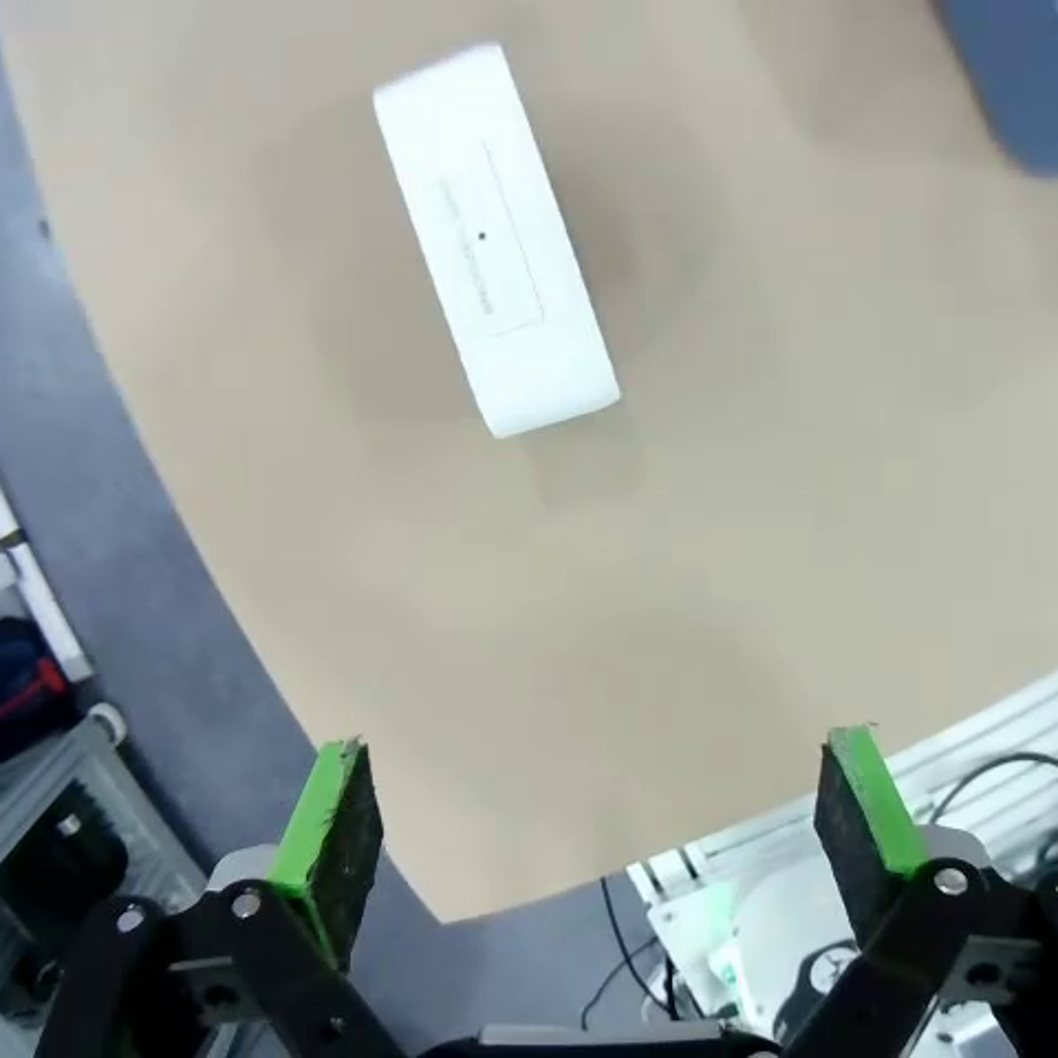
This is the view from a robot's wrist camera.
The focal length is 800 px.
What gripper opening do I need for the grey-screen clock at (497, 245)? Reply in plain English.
A gripper closing on the grey-screen clock at (497, 245) needs an opening of about 0.047 metres.
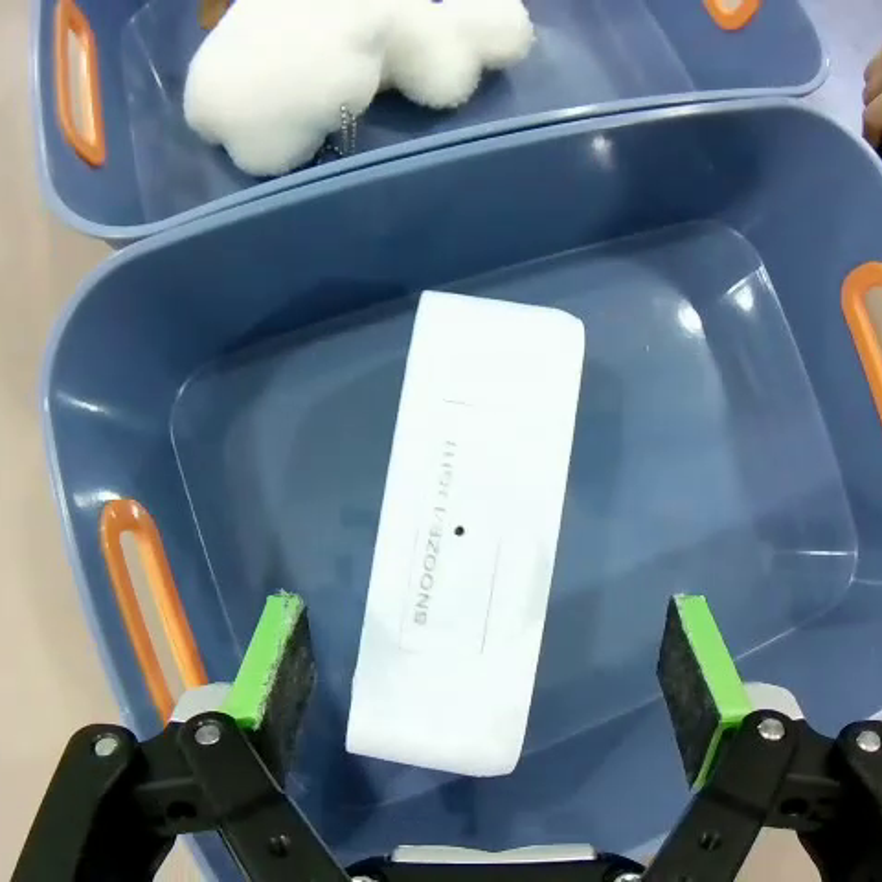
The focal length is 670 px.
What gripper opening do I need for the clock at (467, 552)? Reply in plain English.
A gripper closing on the clock at (467, 552) needs an opening of about 0.046 metres.
